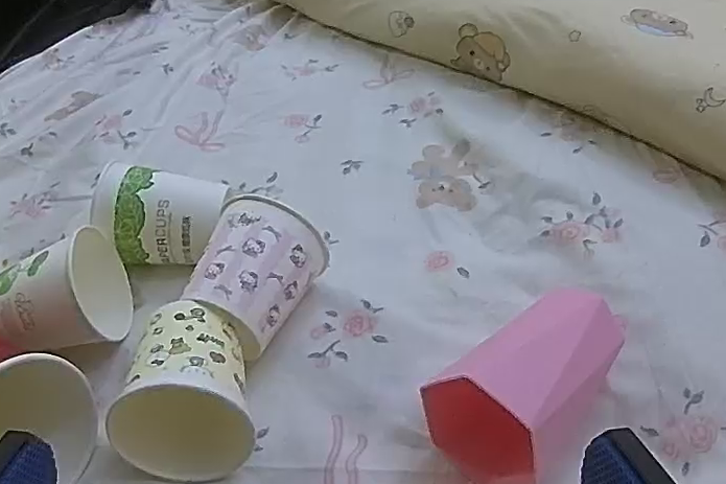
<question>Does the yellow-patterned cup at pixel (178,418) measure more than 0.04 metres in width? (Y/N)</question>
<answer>Y.</answer>
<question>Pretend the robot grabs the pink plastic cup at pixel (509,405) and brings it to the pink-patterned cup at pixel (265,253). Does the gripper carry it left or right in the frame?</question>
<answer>Left.</answer>
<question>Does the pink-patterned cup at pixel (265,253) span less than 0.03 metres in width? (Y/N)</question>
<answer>N.</answer>
